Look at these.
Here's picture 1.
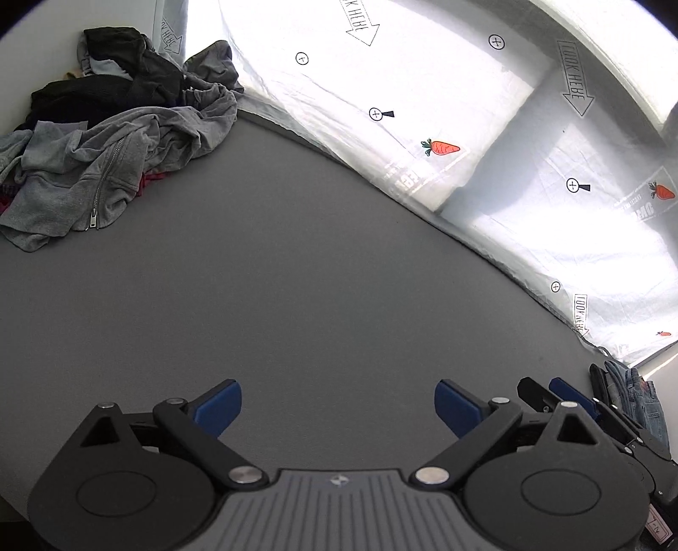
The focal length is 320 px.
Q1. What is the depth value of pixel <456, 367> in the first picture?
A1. around 425mm

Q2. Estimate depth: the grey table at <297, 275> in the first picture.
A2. around 404mm

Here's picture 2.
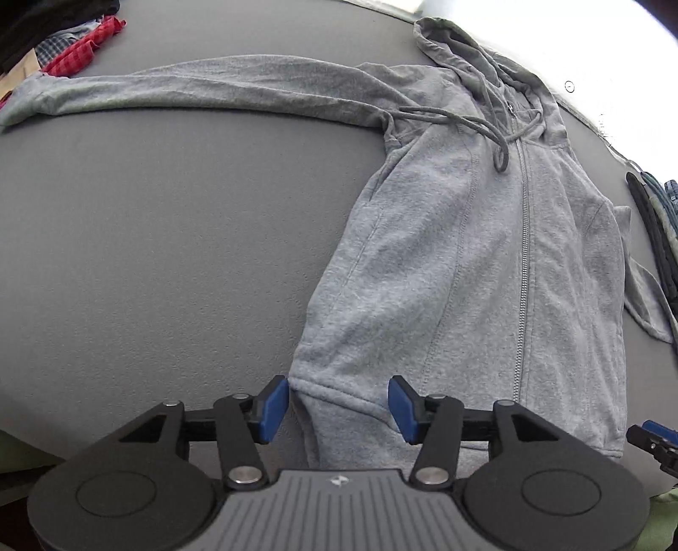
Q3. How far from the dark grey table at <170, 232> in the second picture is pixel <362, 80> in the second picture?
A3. around 214mm

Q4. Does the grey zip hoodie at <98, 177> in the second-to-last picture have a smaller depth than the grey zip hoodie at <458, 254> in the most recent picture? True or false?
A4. false

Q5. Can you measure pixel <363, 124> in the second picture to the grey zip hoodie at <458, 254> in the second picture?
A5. around 145mm

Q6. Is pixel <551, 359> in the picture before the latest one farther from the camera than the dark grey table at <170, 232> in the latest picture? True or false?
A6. true

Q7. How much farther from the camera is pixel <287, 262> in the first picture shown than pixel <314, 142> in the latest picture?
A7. 183mm

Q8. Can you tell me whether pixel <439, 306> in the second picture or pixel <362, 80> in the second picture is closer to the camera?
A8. pixel <439, 306> in the second picture

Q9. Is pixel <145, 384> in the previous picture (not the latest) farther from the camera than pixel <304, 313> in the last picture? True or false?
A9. true

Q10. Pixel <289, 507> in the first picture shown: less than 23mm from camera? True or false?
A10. false

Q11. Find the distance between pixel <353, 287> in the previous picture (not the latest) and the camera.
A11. around 432mm

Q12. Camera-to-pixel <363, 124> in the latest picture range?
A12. around 241mm

